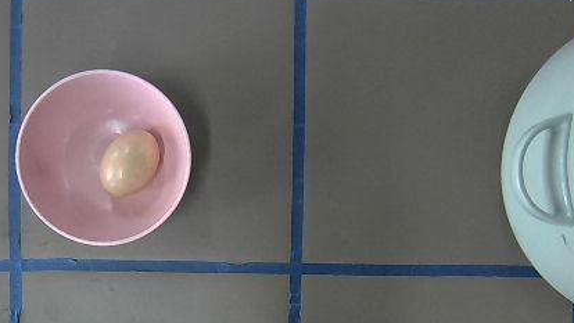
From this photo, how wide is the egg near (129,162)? Roughly 0.060 m.
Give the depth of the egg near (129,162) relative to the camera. I'd estimate 0.511 m.
